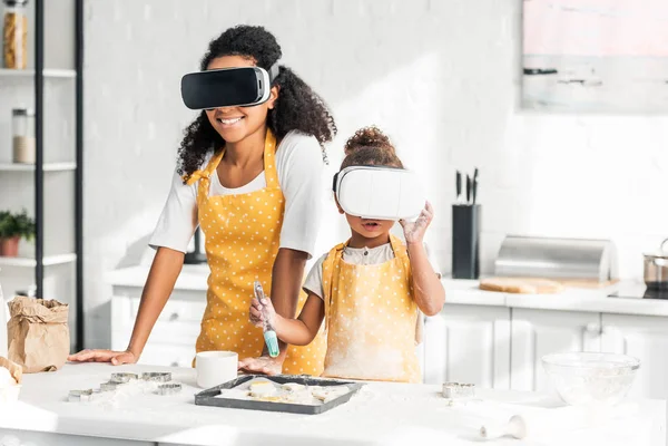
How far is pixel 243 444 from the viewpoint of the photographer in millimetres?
1820

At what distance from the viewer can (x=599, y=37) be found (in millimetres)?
4012

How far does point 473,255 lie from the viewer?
4043 millimetres

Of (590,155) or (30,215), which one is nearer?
(590,155)

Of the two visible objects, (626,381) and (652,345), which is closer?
(626,381)

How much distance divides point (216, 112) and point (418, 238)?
1.95ft

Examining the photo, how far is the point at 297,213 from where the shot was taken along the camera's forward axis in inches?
99.7

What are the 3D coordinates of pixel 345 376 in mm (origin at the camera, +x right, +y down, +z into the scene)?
(25, 333, 2316)

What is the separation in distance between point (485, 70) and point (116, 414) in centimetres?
264

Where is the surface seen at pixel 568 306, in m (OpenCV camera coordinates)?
(0.79, 0.28, 3.58)

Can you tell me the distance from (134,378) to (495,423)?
2.48 ft

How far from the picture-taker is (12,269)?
16.3 ft

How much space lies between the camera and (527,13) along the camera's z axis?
13.4 ft

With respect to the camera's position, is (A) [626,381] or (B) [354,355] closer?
(A) [626,381]

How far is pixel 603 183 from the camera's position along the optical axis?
407 centimetres

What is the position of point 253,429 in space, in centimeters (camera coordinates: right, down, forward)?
(-14, 35, 182)

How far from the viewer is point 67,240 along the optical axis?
493 centimetres

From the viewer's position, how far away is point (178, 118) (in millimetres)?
4660

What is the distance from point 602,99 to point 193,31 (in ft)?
5.80

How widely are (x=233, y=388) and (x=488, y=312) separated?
5.85 feet

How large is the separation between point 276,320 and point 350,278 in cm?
22

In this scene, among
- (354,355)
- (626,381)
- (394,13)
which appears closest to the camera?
(626,381)

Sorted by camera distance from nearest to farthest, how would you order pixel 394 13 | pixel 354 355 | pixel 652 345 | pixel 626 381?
pixel 626 381 < pixel 354 355 < pixel 652 345 < pixel 394 13
